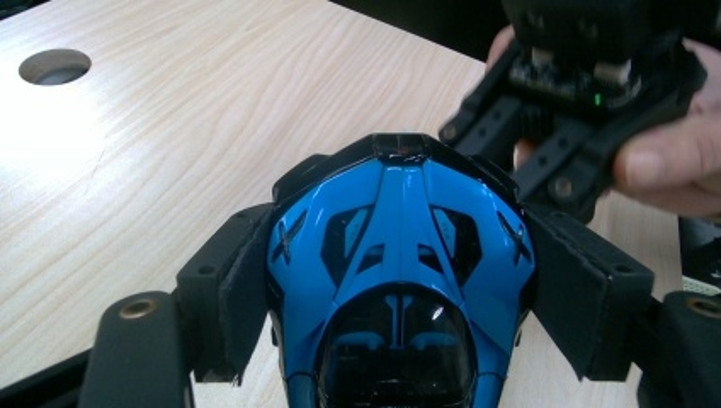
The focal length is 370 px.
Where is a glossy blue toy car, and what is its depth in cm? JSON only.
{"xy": [402, 266], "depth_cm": 7.5}
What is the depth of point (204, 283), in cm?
6.4
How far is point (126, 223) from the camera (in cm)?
23.3
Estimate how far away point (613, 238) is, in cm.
28.6
